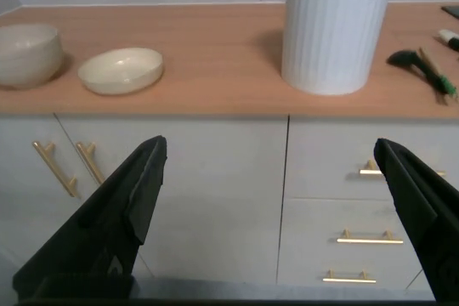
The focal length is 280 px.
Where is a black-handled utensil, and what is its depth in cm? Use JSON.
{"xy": [422, 70], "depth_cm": 45.6}
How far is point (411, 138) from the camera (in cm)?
47.7
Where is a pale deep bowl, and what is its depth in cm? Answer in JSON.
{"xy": [19, 55], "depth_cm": 43.5}
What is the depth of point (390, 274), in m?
0.874
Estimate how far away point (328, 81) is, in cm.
42.6
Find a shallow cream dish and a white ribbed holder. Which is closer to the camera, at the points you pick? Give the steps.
Shallow cream dish: at (121, 70), depth ≈ 49.2 cm
White ribbed holder: at (333, 42), depth ≈ 38.9 cm
Depths: 38.9 < 49.2
Answer: white ribbed holder
